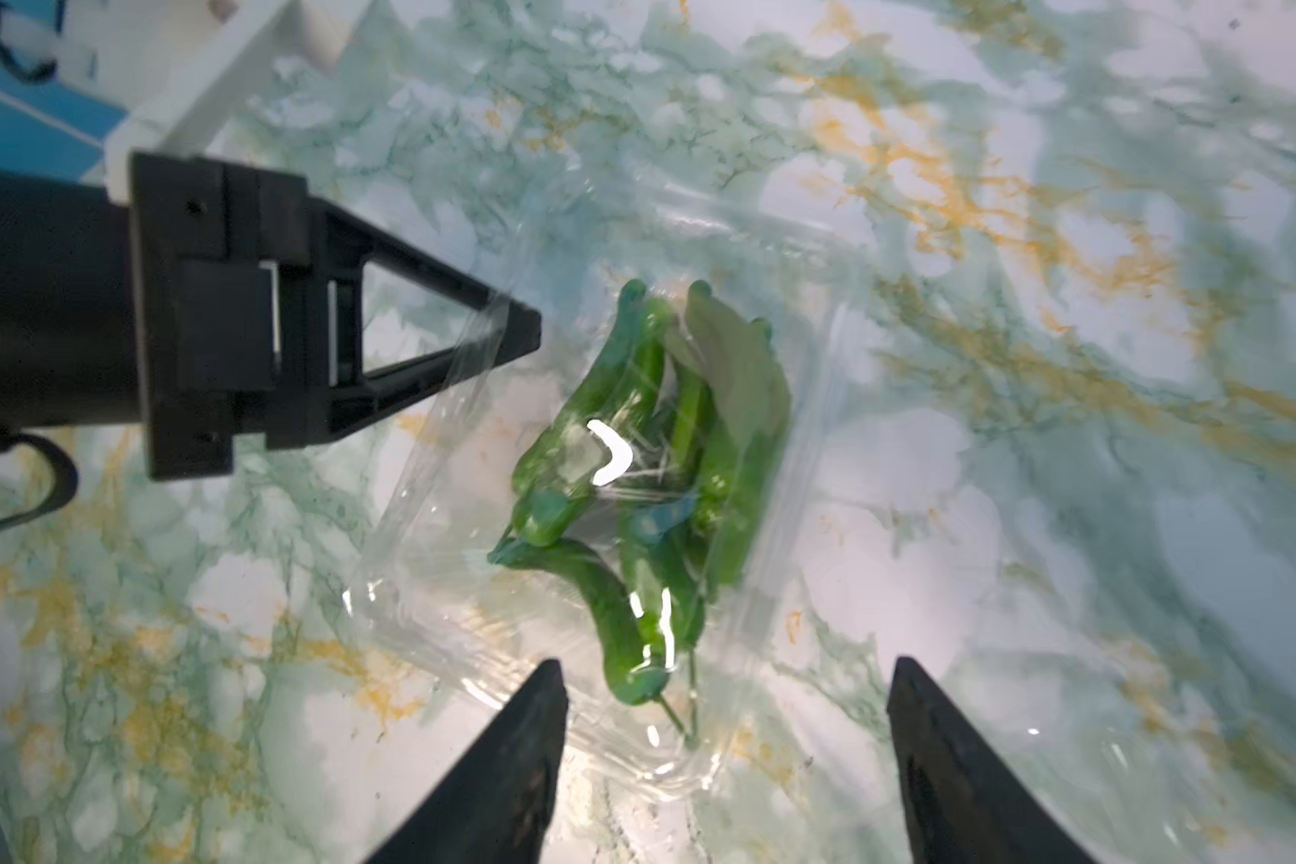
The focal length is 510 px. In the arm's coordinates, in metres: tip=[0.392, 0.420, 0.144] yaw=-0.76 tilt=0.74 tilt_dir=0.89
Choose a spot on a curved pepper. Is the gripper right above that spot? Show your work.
Curved pepper: at (636, 674)
Where the gripper would land: (735, 609)
Gap right in the image ≈ -0.031 m
Gap up in the image ≈ -0.015 m
Image right, in the arm's axes = (cos(yaw), sin(yaw)) = (cos(-0.76), sin(-0.76)) = (0.725, -0.689)
Image up, in the arm's axes = (-sin(yaw), cos(yaw)) = (0.689, 0.725)
Move = gap right * image right + gap up * image up = -0.031 * (0.725, -0.689) + (-0.015) * (0.689, 0.725) = (-0.033, 0.010) m
Target = tip + move = (0.392, 0.420) + (-0.033, 0.010) = (0.359, 0.430) m
Distance to move = sqrt((-0.033)^2 + 0.010^2) = 0.034 m
Lined up (within 0.02 m)? 0.034 >= 0.02, so no
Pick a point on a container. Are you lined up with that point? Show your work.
Container: at (467, 617)
Where the gripper would land: (735, 609)
Gap right in the image ≈ -0.120 m
Gap up in the image ≈ -0.006 m
Image right, in the arm's axes = (cos(yaw), sin(yaw)) = (cos(-0.76), sin(-0.76)) = (0.725, -0.689)
Image up, in the arm's axes = (-sin(yaw), cos(yaw)) = (0.689, 0.725)
Move = gap right * image right + gap up * image up = -0.120 * (0.725, -0.689) + (-0.006) * (0.689, 0.725) = (-0.091, 0.078) m
Target = tip + move = (0.392, 0.420) + (-0.091, 0.078) = (0.301, 0.498) m
Distance to move = sqrt((-0.091)^2 + 0.078^2) = 0.120 m
Lined up (within 0.02 m)? 0.120 >= 0.02, so no
